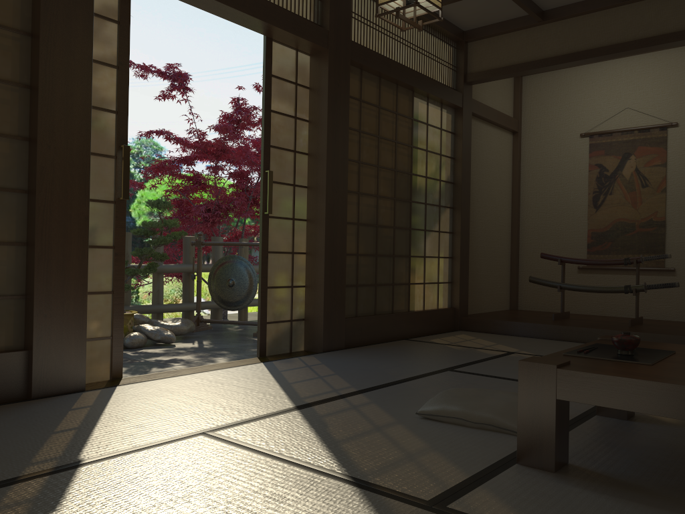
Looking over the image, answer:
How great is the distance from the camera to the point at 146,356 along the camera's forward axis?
465 centimetres

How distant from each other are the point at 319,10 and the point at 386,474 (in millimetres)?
3585

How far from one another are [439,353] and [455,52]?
10.6ft

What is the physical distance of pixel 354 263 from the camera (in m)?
4.77

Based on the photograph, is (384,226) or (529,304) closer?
(384,226)

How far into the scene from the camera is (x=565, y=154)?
6.70m

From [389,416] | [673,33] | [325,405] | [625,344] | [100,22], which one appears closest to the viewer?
[625,344]

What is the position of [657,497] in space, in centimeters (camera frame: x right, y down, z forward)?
(92, 71, 174)

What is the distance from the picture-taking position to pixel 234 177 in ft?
28.6

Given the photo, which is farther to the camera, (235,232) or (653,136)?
(235,232)

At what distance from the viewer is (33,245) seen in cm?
279

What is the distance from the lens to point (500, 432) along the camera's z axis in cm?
237

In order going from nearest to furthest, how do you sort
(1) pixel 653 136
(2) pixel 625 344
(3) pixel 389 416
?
(2) pixel 625 344 → (3) pixel 389 416 → (1) pixel 653 136

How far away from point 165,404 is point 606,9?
484cm

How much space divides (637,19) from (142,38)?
7878 mm

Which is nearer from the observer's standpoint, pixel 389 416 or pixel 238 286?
pixel 389 416

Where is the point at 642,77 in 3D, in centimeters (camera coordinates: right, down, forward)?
(313, -188, 620)

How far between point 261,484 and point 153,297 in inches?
198

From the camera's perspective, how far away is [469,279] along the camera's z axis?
245 inches

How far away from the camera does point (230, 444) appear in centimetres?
215

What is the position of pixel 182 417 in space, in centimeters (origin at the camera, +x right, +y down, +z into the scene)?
(-67, 68, 249)

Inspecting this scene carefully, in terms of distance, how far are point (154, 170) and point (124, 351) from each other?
4329mm

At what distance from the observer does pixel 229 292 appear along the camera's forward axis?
620 cm
